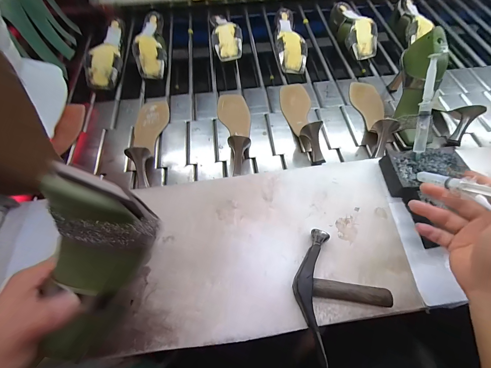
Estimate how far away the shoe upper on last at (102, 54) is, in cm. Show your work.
Opposite edges: (113, 19), (110, 90)
True size ≈ 19.0 cm
Size in the image = sqrt((113 - 110)^2 + (90 - 19)^2) = 71 px
Focal length ≈ 230 px
Distance from the camera = focal length * true size / size in the image = 230 * 19.0 / 71 = 61.5 cm
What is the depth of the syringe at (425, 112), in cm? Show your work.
Opposite edges: (433, 54), (418, 158)
True size ≈ 17.6 cm
Size in the image = sqrt((433 - 418)^2 + (158 - 54)^2) = 105 px
Distance from the camera = focal length * true size / size in the image = 230 * 17.6 / 105 = 38.6 cm
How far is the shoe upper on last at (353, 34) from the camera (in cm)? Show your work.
Opposite edges: (332, 7), (376, 53)
True size ≈ 19.1 cm
Size in the image = sqrt((376 - 332)^2 + (53 - 7)^2) = 64 px
Distance from the camera = focal length * true size / size in the image = 230 * 19.1 / 64 = 68.6 cm
